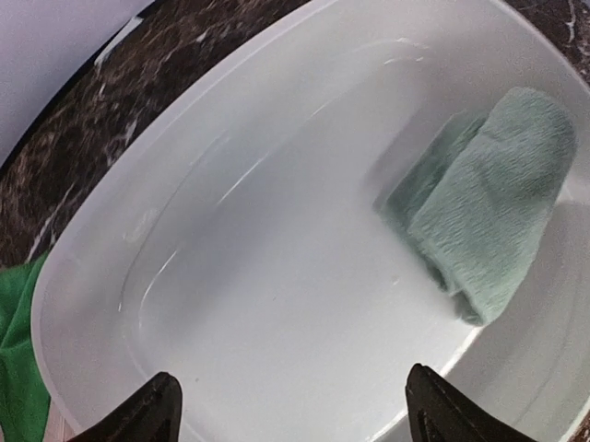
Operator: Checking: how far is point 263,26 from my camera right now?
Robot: 8.6 inches
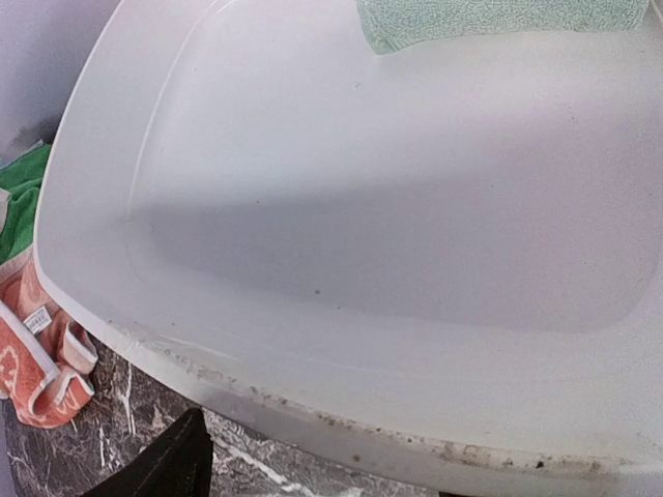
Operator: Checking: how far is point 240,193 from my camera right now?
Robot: 7.6 inches
